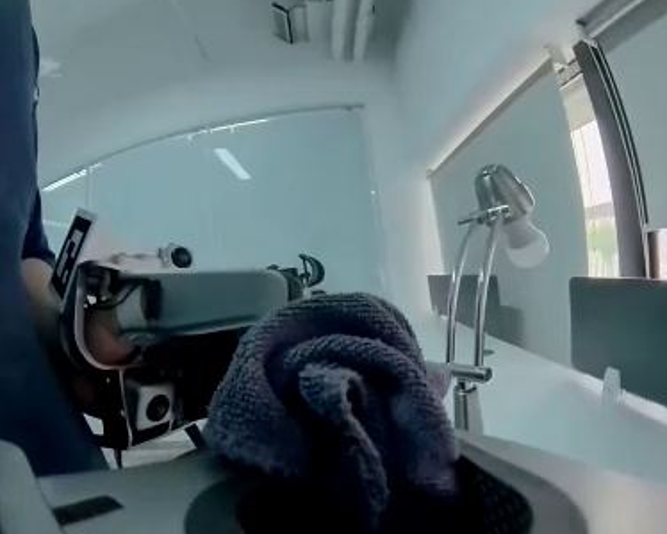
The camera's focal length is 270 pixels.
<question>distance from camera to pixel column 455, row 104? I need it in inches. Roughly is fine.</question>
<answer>42 in</answer>
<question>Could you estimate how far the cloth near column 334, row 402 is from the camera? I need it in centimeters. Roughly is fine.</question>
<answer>7 cm</answer>
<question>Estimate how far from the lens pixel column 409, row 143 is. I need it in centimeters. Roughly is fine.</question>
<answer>180 cm</answer>
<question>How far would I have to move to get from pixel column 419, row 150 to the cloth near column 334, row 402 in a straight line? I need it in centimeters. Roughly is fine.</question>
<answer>181 cm</answer>
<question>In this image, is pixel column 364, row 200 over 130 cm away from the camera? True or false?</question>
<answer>true</answer>
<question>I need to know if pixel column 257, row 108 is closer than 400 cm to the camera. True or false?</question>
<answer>true</answer>
